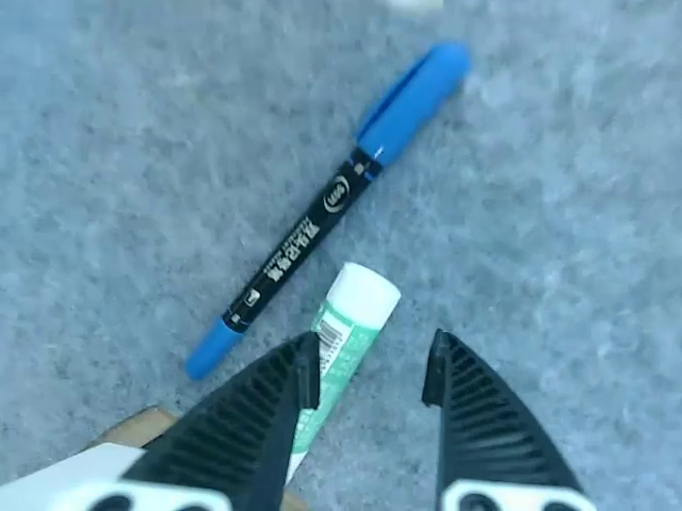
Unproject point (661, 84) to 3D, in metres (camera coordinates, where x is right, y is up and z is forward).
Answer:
(0.085, 0.047, 0.133)

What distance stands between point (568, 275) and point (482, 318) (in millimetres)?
28

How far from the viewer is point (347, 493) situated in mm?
160

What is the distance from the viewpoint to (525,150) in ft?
0.47

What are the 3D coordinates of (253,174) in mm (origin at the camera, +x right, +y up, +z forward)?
(-37, 30, 174)

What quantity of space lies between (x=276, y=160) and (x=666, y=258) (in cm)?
12.4

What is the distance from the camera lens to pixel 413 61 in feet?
0.51

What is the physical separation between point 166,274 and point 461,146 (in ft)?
0.39

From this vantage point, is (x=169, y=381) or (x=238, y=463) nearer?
(x=238, y=463)

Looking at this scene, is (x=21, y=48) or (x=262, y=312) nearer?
(x=262, y=312)

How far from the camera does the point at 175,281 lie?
18.6 centimetres

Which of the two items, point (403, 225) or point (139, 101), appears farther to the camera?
point (139, 101)

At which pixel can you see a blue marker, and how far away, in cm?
(330, 209), 15.7 cm

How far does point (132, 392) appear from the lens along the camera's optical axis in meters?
0.19

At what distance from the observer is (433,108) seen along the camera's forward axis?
150mm

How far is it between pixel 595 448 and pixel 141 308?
6.50 inches

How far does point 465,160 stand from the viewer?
0.494 feet

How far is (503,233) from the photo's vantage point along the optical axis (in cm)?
14.6
